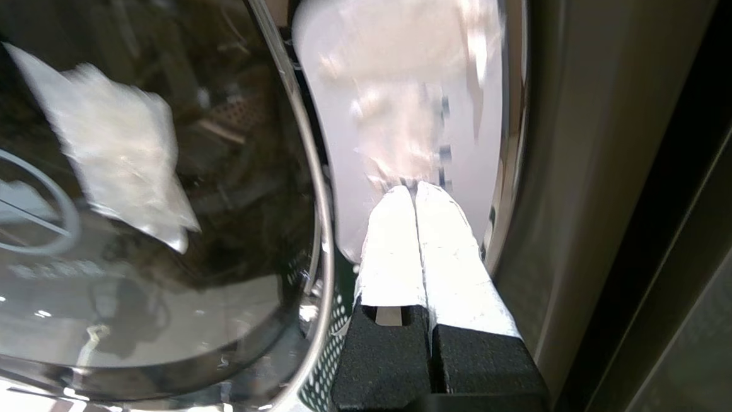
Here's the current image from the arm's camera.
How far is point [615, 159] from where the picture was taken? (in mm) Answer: 162 mm
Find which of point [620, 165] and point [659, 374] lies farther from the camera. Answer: Point [659, 374]
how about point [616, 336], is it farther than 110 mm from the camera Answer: Yes
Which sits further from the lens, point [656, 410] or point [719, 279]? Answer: Point [656, 410]
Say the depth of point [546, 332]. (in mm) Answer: 229 mm
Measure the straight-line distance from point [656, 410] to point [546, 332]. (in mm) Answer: 117 mm
